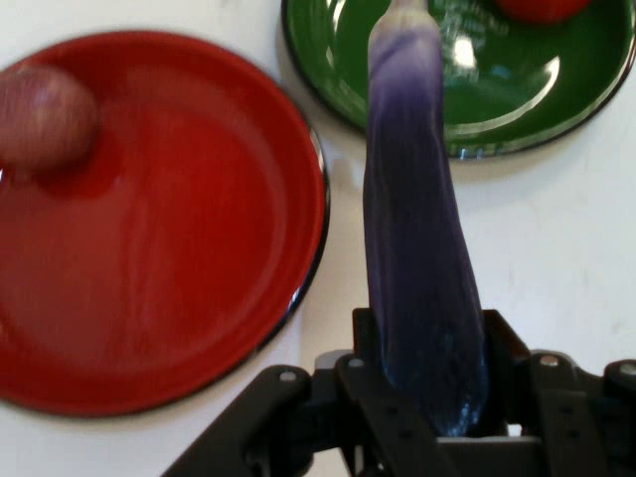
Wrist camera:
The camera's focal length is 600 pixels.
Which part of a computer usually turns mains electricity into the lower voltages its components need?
The power supply

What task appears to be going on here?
The gripper seems to be moving a vegetable to or from a plate.

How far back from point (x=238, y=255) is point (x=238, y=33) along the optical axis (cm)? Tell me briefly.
Close to 6.5 cm.

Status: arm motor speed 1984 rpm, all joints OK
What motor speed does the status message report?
1984 rpm

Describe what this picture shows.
A black gripper holds a long purple eggplant above a white surface with a red plate and a green plate, each with a roundish item on it.

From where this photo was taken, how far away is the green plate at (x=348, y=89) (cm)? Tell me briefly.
Somewhere near 39.9 cm.

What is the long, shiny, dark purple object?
An eggplant

